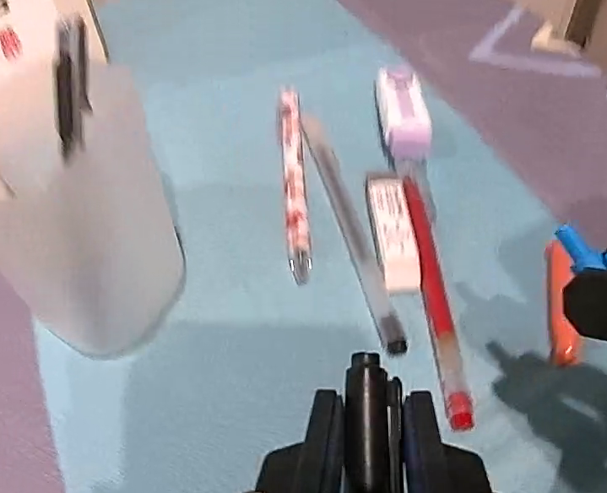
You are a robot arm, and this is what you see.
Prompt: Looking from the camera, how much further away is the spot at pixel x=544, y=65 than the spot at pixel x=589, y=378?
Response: ~14.7 cm

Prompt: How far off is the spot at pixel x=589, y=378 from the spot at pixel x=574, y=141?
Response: ~16.0 cm

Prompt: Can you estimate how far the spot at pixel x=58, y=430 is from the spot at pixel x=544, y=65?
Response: ~37.2 cm

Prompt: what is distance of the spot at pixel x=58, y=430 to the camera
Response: ~18.0 cm

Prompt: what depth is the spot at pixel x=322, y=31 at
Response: ~35.3 cm

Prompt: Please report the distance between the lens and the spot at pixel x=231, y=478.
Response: ~16.9 cm

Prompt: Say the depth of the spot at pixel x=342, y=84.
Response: ~30.9 cm

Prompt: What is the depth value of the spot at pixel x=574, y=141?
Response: ~27.9 cm

